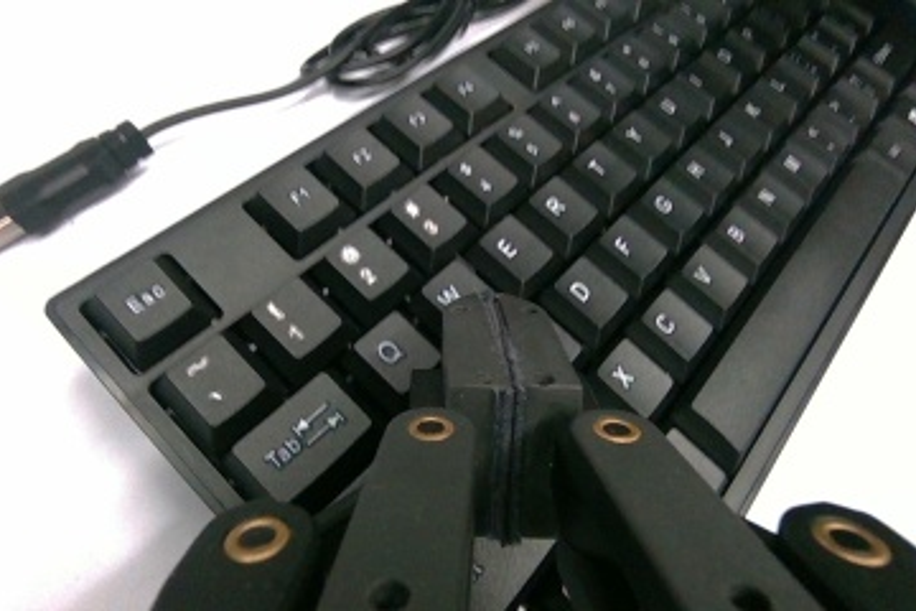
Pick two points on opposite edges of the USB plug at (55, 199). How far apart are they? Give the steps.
Physical size ~ 1.2 cm
Edges: (40, 170), (65, 217)
Apparent size = sqrt((65 - 40)**2 + (217 - 170)**2) = 53 px
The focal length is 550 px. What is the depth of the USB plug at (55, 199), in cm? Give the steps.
Depth = focal length * physical size / apparent size = 550 * 1.2 / 53 = 12.5 cm
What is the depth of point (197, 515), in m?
0.11
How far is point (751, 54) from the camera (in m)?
0.18
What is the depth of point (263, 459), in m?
0.10
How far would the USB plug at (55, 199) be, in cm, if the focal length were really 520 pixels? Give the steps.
Depth = focal length * physical size / apparent size = 520 * 1.2 / 53 = 11.8 cm
